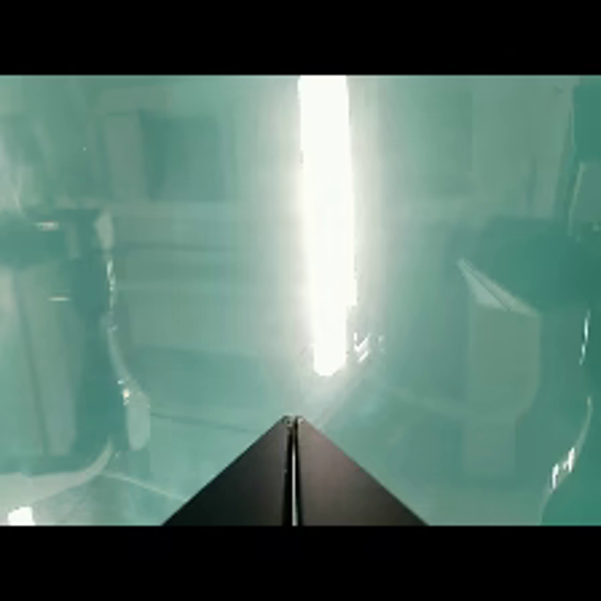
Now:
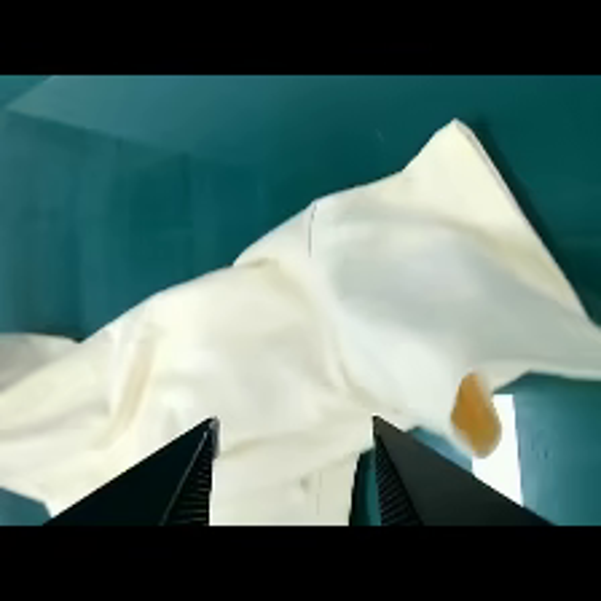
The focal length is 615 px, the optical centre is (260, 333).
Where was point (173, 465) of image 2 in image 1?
on the gripper
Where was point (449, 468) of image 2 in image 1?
on the gripper
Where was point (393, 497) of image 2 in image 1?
on the gripper
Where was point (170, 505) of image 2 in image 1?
on the gripper
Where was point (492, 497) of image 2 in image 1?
on the gripper
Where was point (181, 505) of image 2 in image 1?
on the gripper
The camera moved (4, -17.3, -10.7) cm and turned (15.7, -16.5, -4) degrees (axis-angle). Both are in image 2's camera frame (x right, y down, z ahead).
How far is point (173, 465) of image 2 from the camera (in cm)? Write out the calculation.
Match in image 1: it moves with the camera, so can't triangulate
Depth by eye ~ 13.5 cm
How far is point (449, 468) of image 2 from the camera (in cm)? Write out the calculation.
Match in image 1: it moves with the camera, so can't triangulate
Depth by eye ~ 12.8 cm
